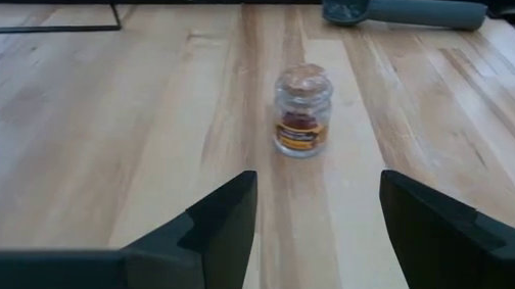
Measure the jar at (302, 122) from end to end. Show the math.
Actual size ≈ 6.7 cm
Endpoints: (302, 156), (304, 63)
Size in the image = √((304 − 302)² + (156 − 63)²) = 93 px
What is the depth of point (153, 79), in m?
0.319
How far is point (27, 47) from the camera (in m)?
0.356
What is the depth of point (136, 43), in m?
0.369
